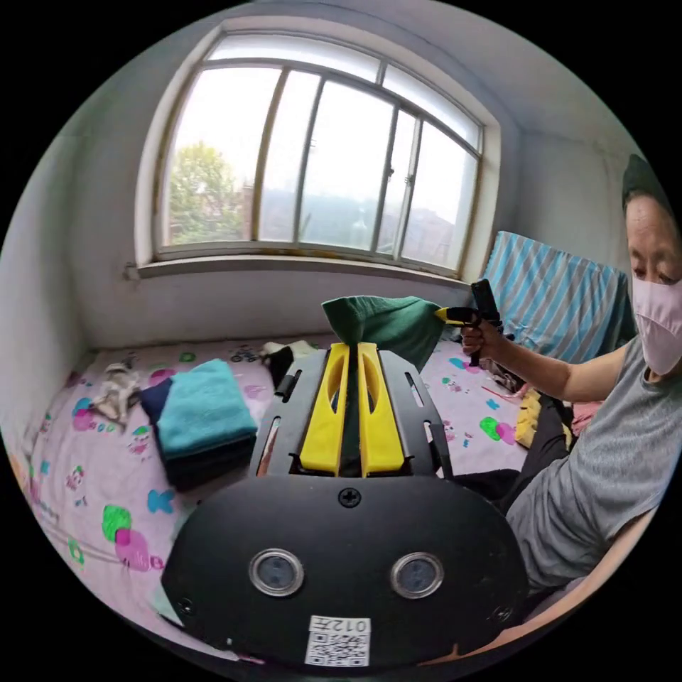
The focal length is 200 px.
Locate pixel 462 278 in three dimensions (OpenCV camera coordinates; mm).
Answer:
(1304, -760, 1928)

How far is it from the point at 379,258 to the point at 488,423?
1.44 m

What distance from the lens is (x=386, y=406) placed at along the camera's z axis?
83 mm

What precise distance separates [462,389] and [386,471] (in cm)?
118.5

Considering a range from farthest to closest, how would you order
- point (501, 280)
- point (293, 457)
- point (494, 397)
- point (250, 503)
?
point (501, 280) > point (494, 397) > point (293, 457) > point (250, 503)

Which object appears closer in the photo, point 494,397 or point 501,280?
point 494,397

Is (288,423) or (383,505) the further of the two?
(288,423)

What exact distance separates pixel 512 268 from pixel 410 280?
40.59 inches

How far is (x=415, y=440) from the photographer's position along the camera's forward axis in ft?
0.23

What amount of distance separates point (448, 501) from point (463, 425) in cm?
93.9

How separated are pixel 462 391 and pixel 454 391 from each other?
53 mm

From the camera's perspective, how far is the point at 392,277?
4.503ft

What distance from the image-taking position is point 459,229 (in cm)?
170.1

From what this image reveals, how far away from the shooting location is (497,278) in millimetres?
1485

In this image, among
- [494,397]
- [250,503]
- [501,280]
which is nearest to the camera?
[250,503]

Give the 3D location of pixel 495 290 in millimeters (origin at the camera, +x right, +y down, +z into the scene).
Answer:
(1402, -529, 1502)

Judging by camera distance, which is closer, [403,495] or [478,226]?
[403,495]

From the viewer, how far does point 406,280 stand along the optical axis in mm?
1475

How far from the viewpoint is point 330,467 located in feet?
0.20

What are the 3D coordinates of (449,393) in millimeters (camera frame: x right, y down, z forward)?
(562, 253, 974)

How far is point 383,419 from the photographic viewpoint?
78 mm

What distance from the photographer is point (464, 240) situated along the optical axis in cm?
172.4

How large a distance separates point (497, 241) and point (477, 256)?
272 millimetres
